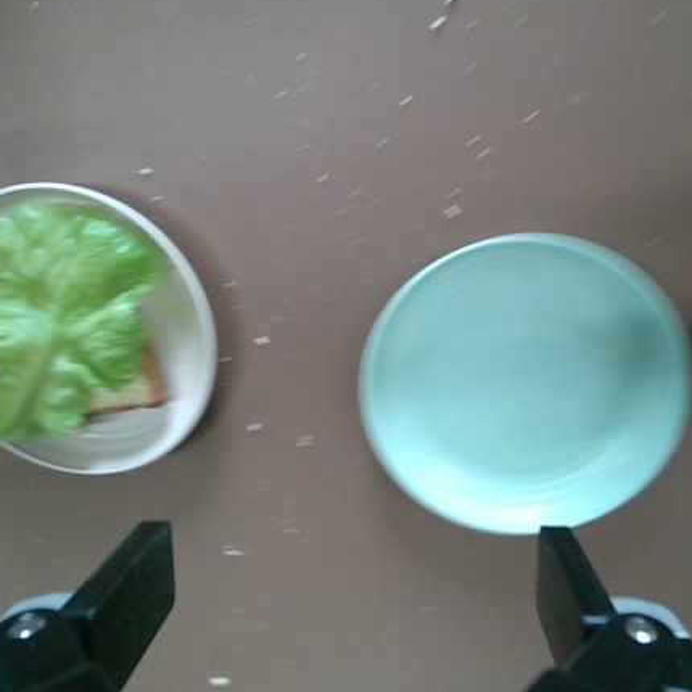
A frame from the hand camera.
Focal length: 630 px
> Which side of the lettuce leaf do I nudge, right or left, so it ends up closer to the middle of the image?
left
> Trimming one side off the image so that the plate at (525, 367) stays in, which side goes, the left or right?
left
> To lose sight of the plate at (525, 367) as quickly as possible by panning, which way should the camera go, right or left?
left
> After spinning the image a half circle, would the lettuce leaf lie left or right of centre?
right
